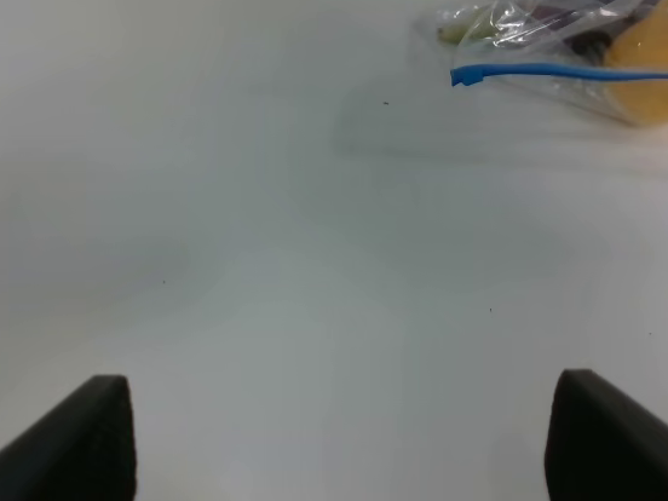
Prompt: Now find how far the bag located at column 573, row 41 is from point column 376, row 45. Use inches. Round it.
Response: about 5 inches

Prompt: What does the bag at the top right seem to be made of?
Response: It seems to be made of clear plastic.

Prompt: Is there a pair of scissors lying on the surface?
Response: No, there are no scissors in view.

Prompt: Of the bag located at column 573, row 41 and point column 191, row 224, is the latter farther from the camera? Answer yes or no.
Response: no

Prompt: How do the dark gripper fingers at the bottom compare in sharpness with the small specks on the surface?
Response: The gripper fingers look blurrier than the specks on the surface.

